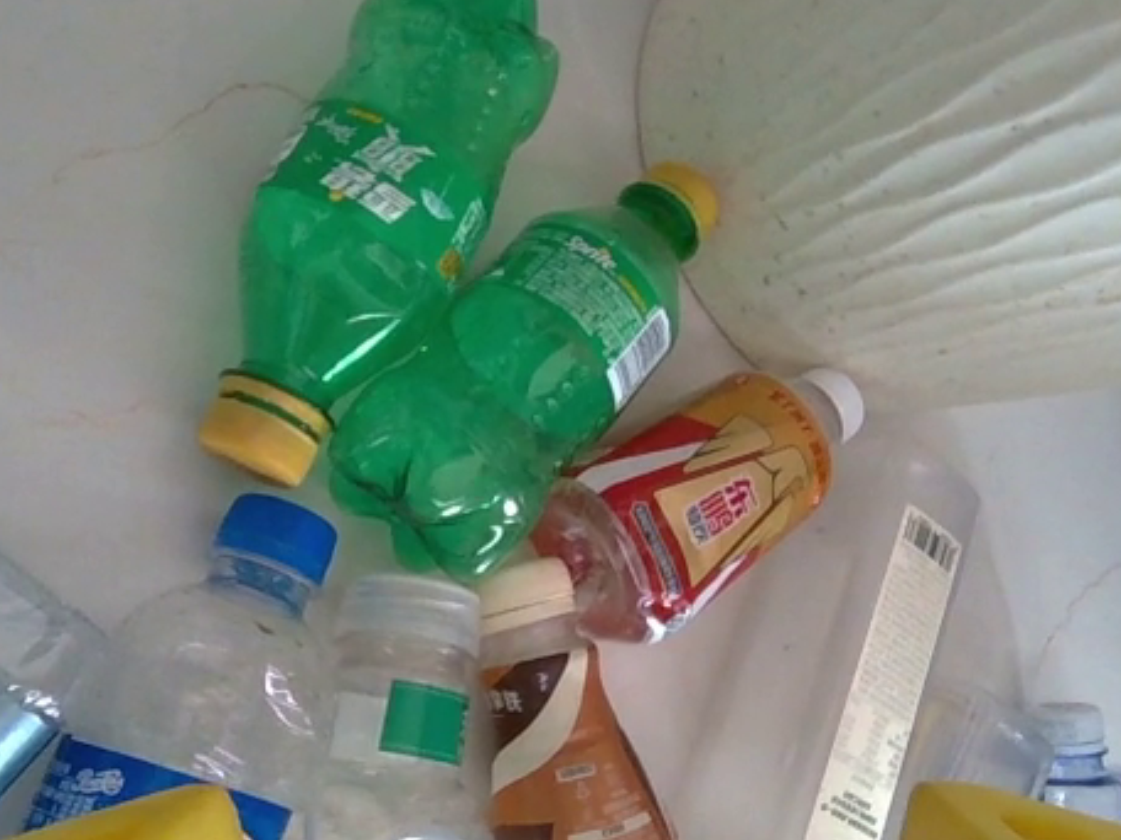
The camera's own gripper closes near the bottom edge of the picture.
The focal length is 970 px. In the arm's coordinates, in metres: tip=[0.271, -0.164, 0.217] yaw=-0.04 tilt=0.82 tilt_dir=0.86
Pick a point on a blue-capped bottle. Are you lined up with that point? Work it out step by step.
Blue-capped bottle: pixel (217, 696)
Going straight down, the gripper lands at: (206, 723)
Offset right in the image ≈ 0.003 m
Offset up in the image ≈ 0.005 m
Image right, in the arm's axes = (cos(yaw), sin(yaw)) = (cos(-0.04), sin(-0.04)) = (0.999, -0.040)
Image up, in the arm's axes = (-sin(yaw), cos(yaw)) = (0.040, 0.999)
Move = offset right × image right + offset up × image up = 0.003 × (0.999, -0.040) + 0.005 × (0.040, 0.999) = (0.003, 0.005) m
New position = tip + move = (0.271, -0.164) + (0.003, 0.005) = (0.274, -0.159) m
Distance to move = √(0.003² + 0.005²) = 0.006 m
Lined up (within 0.02 m)? 0.006 < 0.02, so yes
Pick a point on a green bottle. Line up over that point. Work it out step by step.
Green bottle: pixel (374, 200)
Going straight down, the gripper lands at: (206, 723)
Offset right in the image ≈ 0.034 m
Offset up in the image ≈ 0.129 m
Image right, in the arm's axes = (cos(yaw), sin(yaw)) = (cos(-0.04), sin(-0.04)) = (0.999, -0.040)
Image up, in the arm's axes = (-sin(yaw), cos(yaw)) = (0.040, 0.999)
Move = offset right × image right + offset up × image up = 0.034 × (0.999, -0.040) + 0.129 × (0.040, 0.999) = (0.039, 0.128) m
New position = tip + move = (0.271, -0.164) + (0.039, 0.128) = (0.310, -0.036) m
Distance to move = √(0.039² + 0.128²) = 0.134 m
Lined up before moving (within 0.02 m)? 0.134 ≥ 0.02, so no
